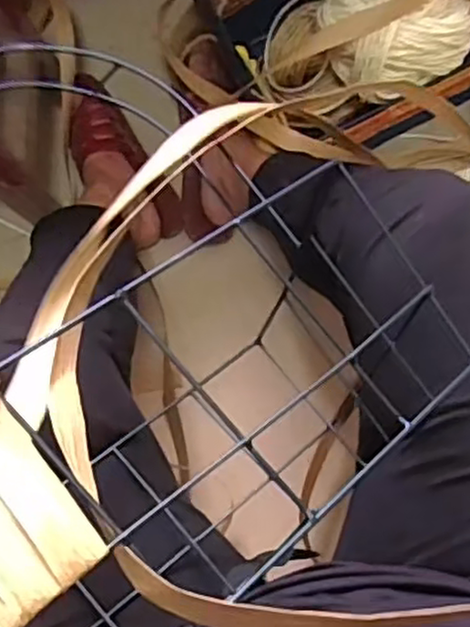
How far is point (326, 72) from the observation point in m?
0.87

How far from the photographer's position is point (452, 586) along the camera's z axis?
407 mm

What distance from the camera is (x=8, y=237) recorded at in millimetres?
984

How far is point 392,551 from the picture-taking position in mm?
449

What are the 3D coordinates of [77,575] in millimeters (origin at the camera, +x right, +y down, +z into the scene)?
(-66, 109, 281)

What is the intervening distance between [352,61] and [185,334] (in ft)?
1.27

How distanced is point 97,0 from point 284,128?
415 millimetres

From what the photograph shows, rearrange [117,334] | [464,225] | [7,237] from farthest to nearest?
[7,237] → [117,334] → [464,225]

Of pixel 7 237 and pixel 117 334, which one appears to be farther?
pixel 7 237

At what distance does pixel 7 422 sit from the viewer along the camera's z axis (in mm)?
307

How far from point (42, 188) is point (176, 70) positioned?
265 mm

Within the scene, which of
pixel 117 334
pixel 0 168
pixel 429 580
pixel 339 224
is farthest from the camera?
pixel 0 168

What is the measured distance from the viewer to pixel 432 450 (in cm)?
46.0

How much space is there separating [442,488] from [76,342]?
0.826ft

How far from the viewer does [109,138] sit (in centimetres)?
92.6

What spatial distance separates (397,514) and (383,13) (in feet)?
1.76

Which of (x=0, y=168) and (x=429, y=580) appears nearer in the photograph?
(x=429, y=580)

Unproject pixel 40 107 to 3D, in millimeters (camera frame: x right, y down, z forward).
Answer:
(-275, -289, 1014)

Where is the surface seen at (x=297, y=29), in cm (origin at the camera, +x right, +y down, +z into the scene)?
(7.5, -33.8, 85.9)

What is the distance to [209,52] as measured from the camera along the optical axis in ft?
3.00

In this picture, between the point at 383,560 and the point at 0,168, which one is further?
the point at 0,168

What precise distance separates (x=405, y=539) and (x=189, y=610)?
8.23 inches

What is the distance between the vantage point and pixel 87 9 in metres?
1.05
